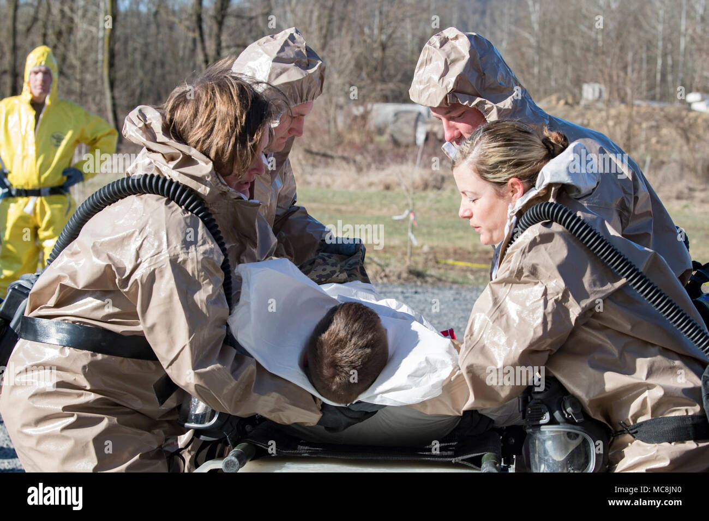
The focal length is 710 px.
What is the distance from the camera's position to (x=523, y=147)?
2475 millimetres

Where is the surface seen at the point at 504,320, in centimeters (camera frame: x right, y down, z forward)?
(46, 18, 218)

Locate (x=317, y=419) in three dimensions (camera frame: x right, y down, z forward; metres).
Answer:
(-0.12, 0.53, 2.38)

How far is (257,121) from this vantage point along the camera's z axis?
2.36 m

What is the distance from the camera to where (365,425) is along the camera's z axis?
2.56 meters

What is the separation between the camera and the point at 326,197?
14422mm

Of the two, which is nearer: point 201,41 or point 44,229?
point 44,229

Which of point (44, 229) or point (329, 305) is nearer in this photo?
point (329, 305)

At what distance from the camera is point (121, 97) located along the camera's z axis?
1182 inches

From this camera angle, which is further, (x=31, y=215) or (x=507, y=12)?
(x=507, y=12)

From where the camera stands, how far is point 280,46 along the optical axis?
3.54 metres

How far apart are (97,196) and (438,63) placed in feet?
6.02

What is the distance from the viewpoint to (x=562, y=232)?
216cm

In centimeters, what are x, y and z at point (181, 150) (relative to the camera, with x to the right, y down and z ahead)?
(-55, -35, 226)

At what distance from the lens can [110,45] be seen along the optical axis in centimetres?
1889

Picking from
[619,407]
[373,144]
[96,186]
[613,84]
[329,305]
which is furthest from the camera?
[373,144]

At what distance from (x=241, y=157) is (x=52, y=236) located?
16.0 ft

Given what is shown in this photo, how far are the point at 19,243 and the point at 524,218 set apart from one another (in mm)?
5700

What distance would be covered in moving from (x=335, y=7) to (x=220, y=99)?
25065 millimetres

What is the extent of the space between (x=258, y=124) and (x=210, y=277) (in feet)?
1.79

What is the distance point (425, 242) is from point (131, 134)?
8354 mm

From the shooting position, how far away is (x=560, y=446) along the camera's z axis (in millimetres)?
2238

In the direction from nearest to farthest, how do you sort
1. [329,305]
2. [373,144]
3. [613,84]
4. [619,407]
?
1. [619,407]
2. [329,305]
3. [613,84]
4. [373,144]
